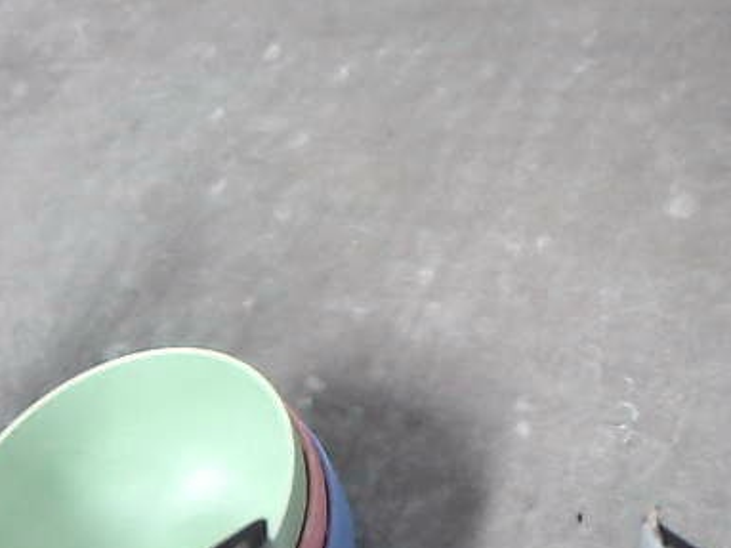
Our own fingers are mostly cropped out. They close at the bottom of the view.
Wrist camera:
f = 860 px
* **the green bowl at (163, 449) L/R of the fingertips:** Left
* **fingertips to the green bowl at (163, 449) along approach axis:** 9 inches
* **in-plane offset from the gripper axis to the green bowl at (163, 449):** Left 5 inches, down 4 inches
